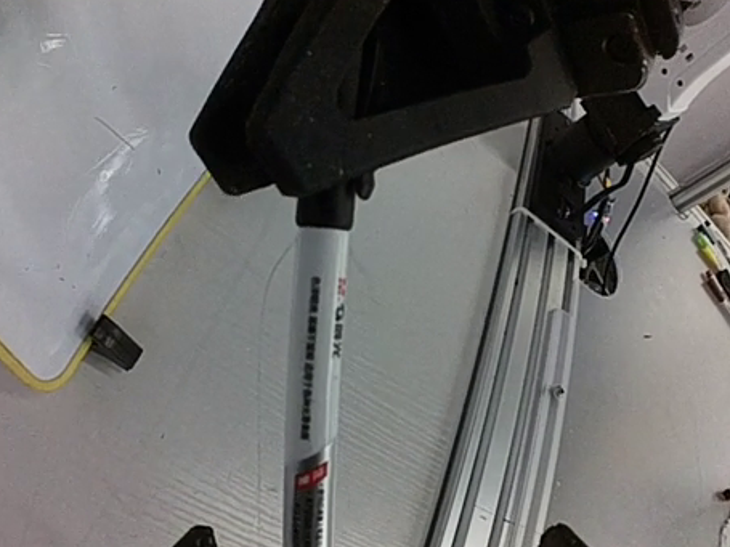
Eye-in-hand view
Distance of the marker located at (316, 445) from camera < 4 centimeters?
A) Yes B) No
B)
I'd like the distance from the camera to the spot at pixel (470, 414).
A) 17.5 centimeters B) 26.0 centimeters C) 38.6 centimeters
C)
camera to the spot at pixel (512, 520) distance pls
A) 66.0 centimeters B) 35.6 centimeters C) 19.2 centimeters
B)
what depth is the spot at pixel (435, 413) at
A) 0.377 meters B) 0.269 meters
A)
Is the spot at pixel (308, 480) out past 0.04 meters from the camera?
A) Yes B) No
A)
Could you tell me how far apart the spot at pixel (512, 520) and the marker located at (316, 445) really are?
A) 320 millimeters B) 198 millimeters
A)
